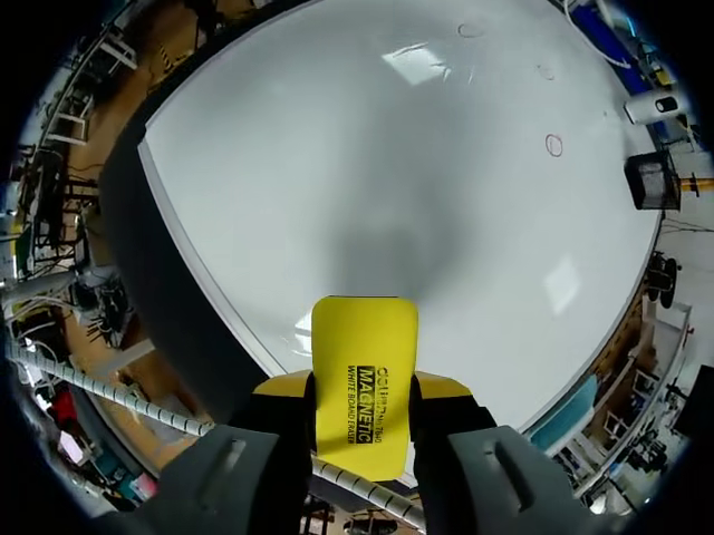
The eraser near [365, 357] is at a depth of 9.4 centimeters.
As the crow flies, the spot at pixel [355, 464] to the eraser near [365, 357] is 6.2 centimeters.
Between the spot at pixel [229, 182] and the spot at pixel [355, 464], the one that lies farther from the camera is the spot at pixel [229, 182].
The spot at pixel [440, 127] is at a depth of 15.4 centimeters.
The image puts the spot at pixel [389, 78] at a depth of 14.8 centimeters.
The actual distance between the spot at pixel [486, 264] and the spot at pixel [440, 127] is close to 11.6 centimeters.
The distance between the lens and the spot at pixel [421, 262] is 16.8 centimeters.
